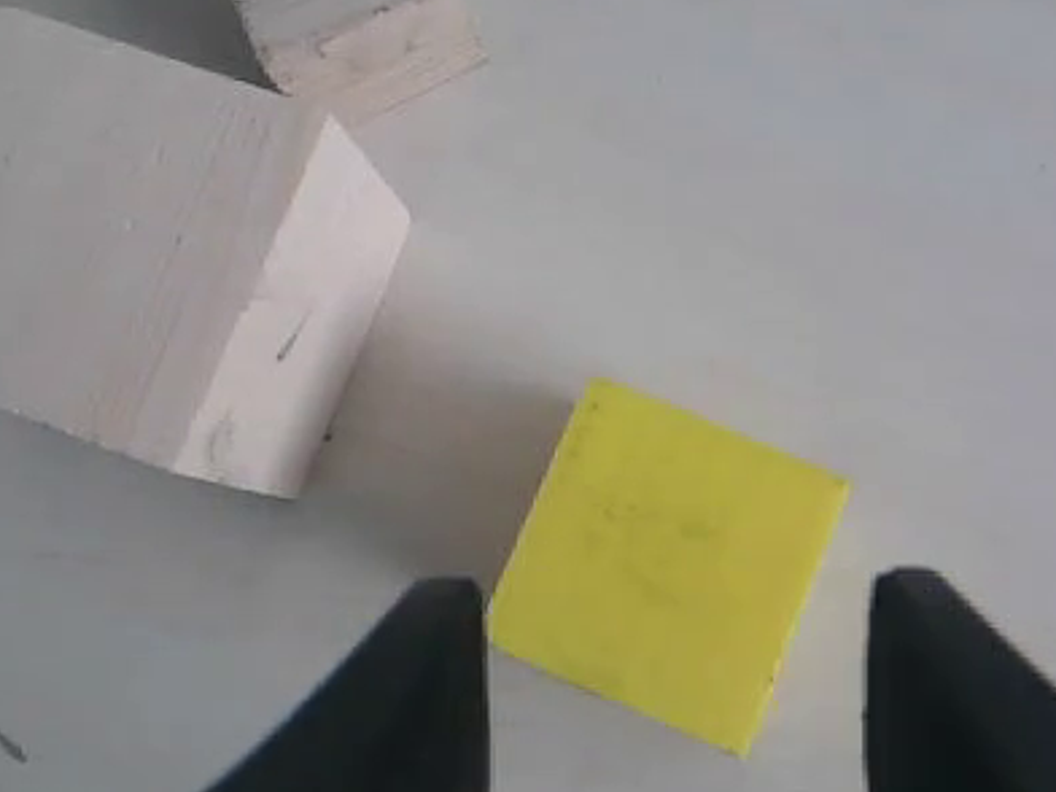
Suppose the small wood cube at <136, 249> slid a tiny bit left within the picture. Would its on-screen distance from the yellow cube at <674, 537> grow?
Yes
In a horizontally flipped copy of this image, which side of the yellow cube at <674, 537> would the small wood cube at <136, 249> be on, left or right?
Right
